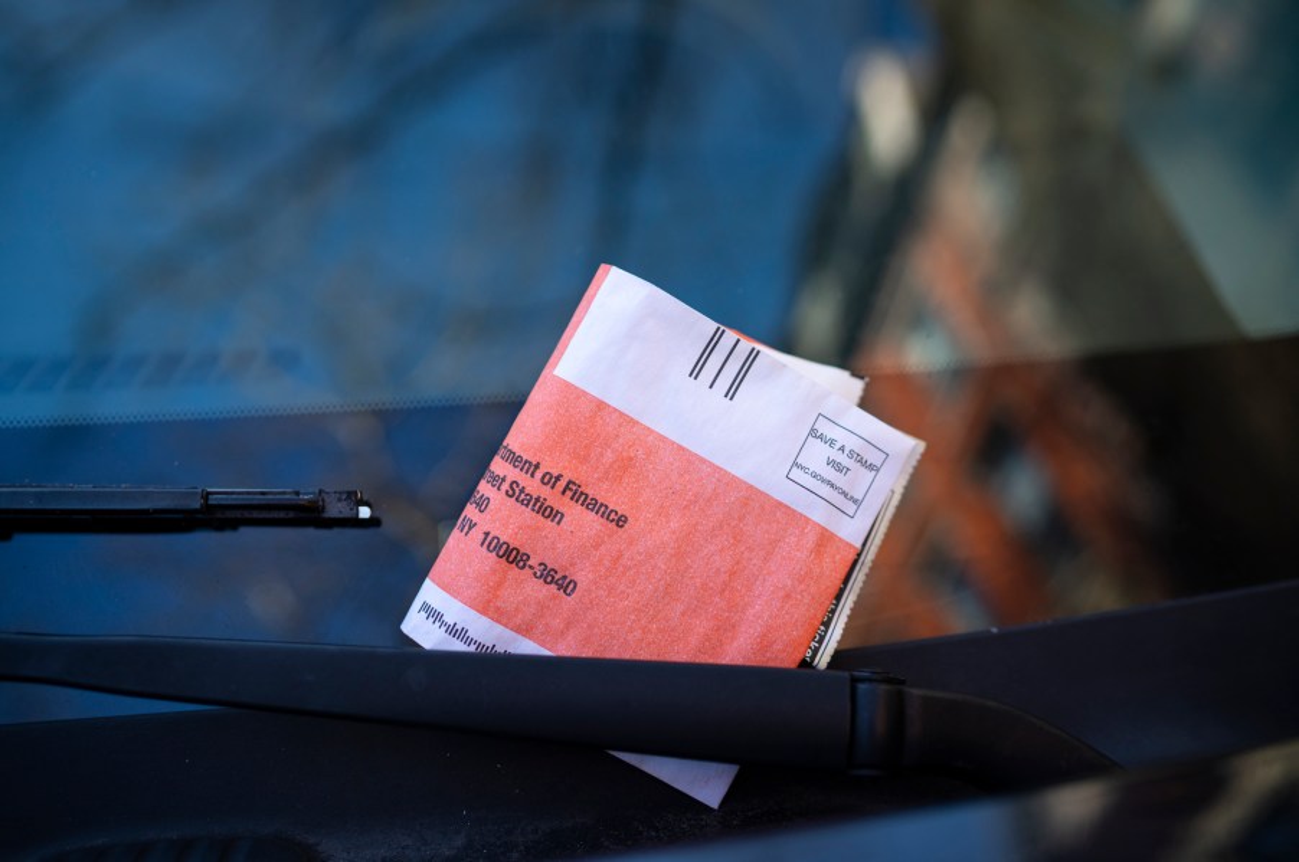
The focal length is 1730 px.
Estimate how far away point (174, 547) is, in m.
0.410
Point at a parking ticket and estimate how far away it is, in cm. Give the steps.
Pixel: (670, 504)
Opposite edges: (402, 625), (895, 431)
Size in the image = sqrt((895 - 402)^2 + (625 - 431)^2) = 530 px
Real size: about 13.0 cm
Depth = focal length * real size / size in the image = 1730 * 13.0 / 530 = 42.4 cm
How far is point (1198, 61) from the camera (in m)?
0.480
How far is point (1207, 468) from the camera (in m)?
0.454
